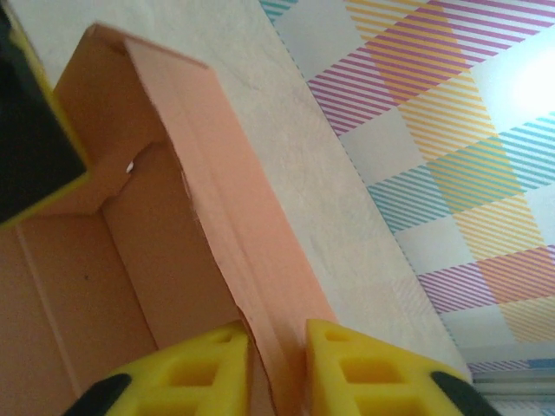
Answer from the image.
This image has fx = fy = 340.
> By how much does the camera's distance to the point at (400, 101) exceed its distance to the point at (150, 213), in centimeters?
~28.0 centimeters
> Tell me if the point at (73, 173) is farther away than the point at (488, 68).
No
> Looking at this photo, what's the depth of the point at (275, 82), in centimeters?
~37.3 centimeters
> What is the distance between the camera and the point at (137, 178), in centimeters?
~15.1 centimeters
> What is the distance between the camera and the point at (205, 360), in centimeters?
~7.1 centimeters
